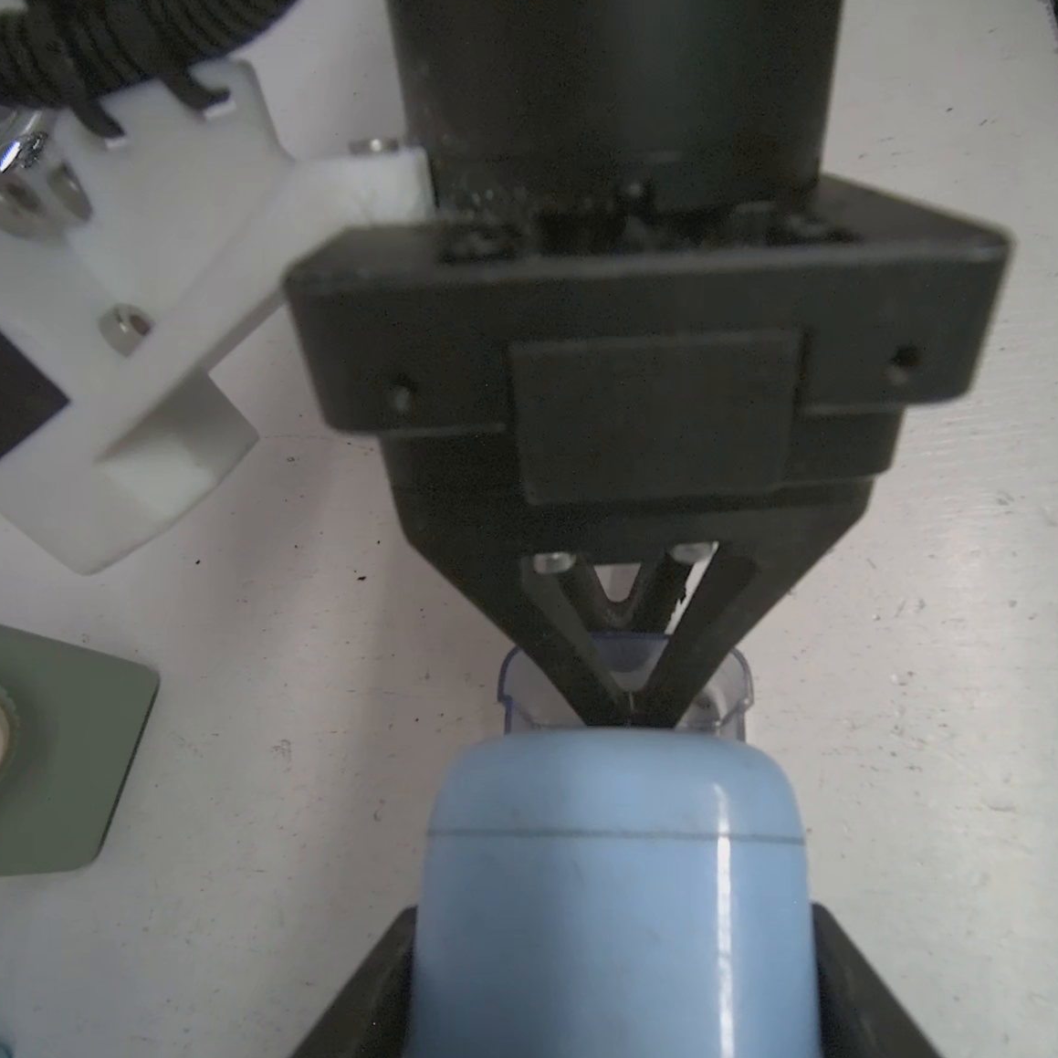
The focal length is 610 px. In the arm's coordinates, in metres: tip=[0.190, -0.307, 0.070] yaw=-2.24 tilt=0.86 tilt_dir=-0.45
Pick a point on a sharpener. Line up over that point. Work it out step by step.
Sharpener: pixel (610, 867)
Going straight down, the gripper lands at: (581, 918)
Gap right in the image ≈ 0.010 m
Gap up in the image ≈ 0.008 m
Image right, in the arm's axes = (cos(yaw), sin(yaw)) = (cos(-2.24), sin(-2.24)) = (-0.620, -0.784)
Image up, in the arm's axes = (-sin(yaw), cos(yaw)) = (0.784, -0.620)
Move = gap right × image right + gap up × image up = 0.010 × (-0.620, -0.784) + 0.008 × (0.784, -0.620) = (0.000, -0.013) m
Goal = tip + move = (0.190, -0.307) + (0.000, -0.013) = (0.190, -0.320) m
Distance to move = √(0.000² + (-0.013)²) = 0.013 m
Lined up to begin with (within 0.02 m)? 0.013 < 0.02, so yes
